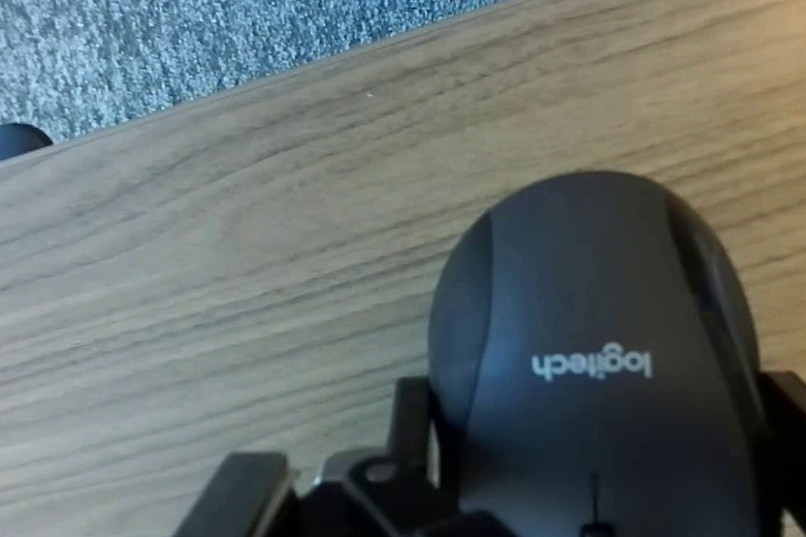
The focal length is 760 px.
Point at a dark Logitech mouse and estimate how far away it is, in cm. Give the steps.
Position in the image: (595, 345)
Opposite edges: (434, 400), (757, 362)
Span in pixels = √((757 − 434)² + (400 − 362)²) = 325 px
Physical span ≈ 5.9 cm
Depth = focal length × physical span ÷ span in pixels = 760 × 5.9 ÷ 325 = 13.8 cm
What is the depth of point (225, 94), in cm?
24.4
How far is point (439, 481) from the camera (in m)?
0.140
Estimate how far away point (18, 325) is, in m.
0.277
